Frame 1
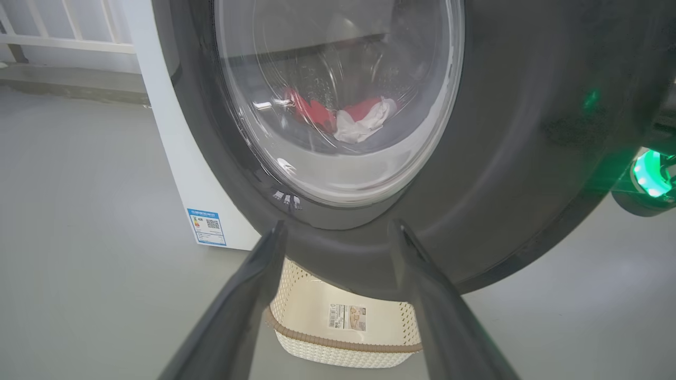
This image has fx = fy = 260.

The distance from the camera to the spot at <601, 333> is 53.5 cm.
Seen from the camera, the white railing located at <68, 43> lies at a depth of 97.1 cm.
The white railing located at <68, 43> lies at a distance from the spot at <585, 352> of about 192.2 cm.
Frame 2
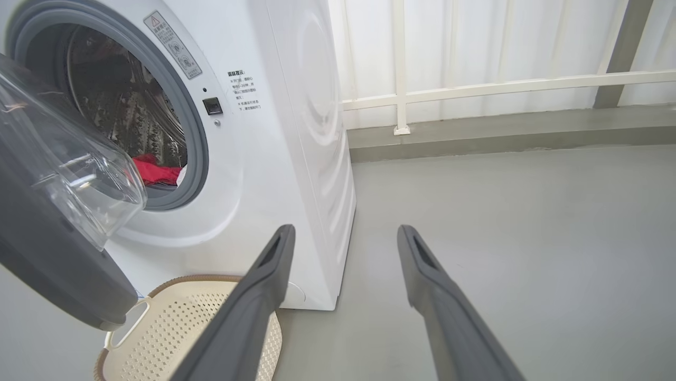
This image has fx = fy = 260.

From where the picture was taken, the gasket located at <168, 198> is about 45.5 cm away.
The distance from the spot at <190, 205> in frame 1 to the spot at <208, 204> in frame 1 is 4.1 cm.
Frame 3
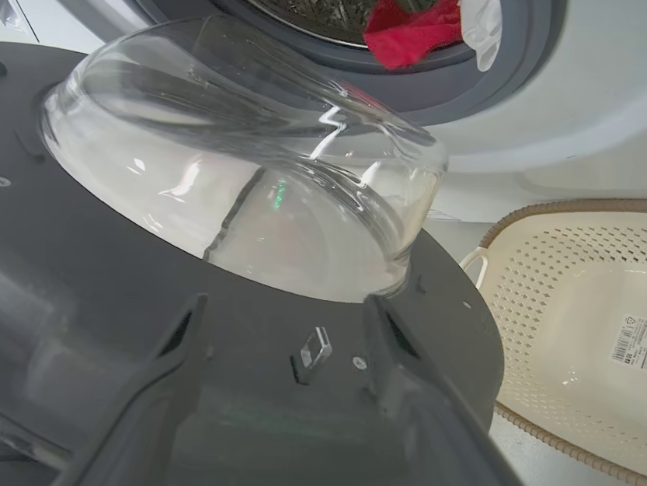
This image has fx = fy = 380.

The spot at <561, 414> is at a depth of 42.2 cm.
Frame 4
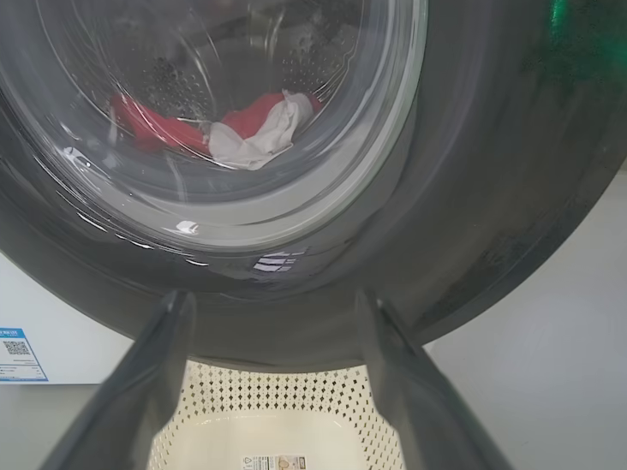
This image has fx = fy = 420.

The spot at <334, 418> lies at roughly 53.5 cm from the camera.
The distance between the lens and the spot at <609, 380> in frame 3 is 47.7 cm.
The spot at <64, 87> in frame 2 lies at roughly 43.9 cm from the camera.
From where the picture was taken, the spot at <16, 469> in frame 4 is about 44.8 cm away.
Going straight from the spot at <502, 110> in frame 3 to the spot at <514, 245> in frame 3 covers 19.7 cm.
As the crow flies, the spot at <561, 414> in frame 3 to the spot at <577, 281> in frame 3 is 16.5 cm.
